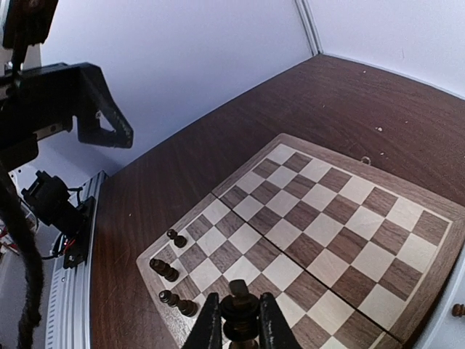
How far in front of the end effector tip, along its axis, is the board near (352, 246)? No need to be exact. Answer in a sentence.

Counting only the direction the gripper points, the board near (352, 246) is ahead of the jaw tips by 97 mm.

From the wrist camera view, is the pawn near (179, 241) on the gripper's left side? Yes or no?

yes

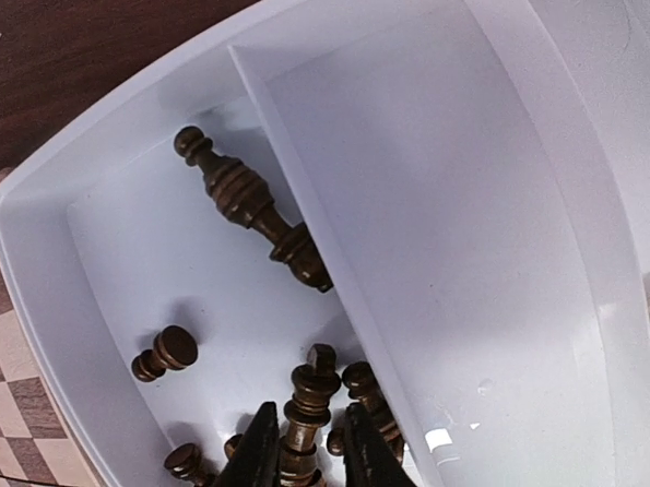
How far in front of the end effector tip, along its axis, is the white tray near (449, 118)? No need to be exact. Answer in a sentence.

Counting only the direction the gripper points, the white tray is ahead of the jaw tips by 53 mm.

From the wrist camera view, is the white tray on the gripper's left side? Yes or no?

no

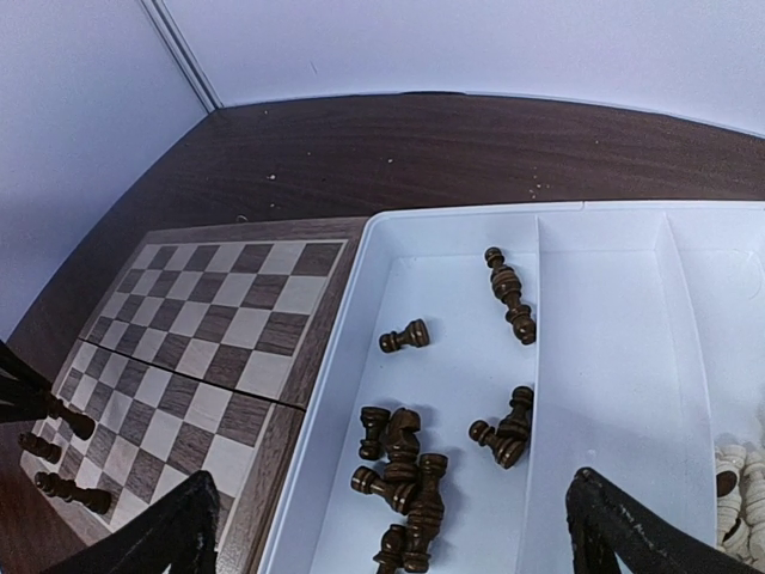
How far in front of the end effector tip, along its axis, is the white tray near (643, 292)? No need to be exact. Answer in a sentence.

Counting only the direction the gripper points, the white tray is ahead of the jaw tips by 124 mm.

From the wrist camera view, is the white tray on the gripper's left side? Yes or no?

no

